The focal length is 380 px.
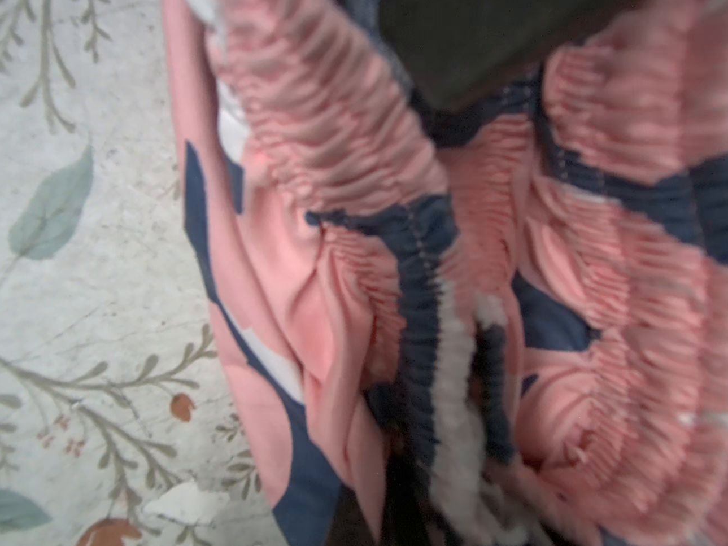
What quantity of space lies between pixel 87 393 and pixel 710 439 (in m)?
0.129

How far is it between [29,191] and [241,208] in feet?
0.175

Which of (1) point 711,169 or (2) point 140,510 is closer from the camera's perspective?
(1) point 711,169

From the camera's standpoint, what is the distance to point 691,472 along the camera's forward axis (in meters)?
0.065

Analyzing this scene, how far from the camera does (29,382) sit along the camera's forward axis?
0.091m

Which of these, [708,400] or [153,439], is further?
[153,439]

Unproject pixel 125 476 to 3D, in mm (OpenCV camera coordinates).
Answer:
(-59, 47, 97)

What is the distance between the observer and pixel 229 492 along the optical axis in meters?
0.105

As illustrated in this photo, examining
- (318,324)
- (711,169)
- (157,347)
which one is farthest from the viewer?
(157,347)

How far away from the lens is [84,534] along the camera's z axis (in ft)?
0.312

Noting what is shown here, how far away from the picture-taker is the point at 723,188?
0.166 ft

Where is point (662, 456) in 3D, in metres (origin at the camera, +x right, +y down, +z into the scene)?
(0.055, 0.031, 0.067)

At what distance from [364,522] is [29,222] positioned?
95 mm

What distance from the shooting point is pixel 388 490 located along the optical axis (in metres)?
0.078

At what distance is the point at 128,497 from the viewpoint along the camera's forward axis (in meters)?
0.098

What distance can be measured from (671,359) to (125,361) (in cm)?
11.6

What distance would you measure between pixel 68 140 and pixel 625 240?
11.8cm

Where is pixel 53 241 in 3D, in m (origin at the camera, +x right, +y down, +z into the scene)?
(-0.071, -0.007, 0.091)

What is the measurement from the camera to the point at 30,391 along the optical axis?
3.58 inches

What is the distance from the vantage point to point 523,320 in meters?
0.081

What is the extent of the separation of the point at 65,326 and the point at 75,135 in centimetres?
4.2

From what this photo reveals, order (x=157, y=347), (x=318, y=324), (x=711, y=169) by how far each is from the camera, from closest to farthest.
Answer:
1. (x=711, y=169)
2. (x=318, y=324)
3. (x=157, y=347)
